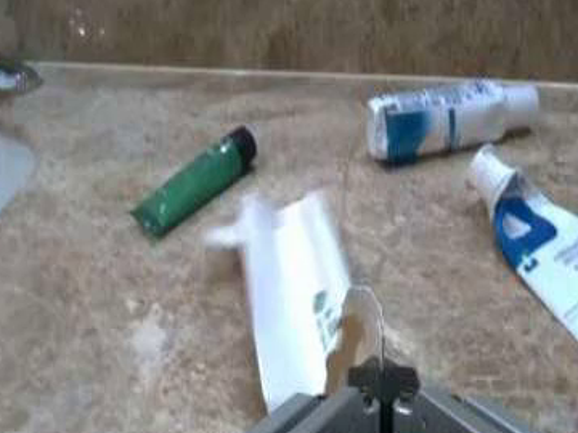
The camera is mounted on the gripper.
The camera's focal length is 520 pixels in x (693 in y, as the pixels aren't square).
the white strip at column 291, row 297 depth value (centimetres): 28.8
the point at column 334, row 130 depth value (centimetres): 47.0
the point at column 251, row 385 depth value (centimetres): 27.5
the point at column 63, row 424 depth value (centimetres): 27.9
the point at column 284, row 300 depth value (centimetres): 28.8
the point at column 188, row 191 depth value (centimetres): 39.8
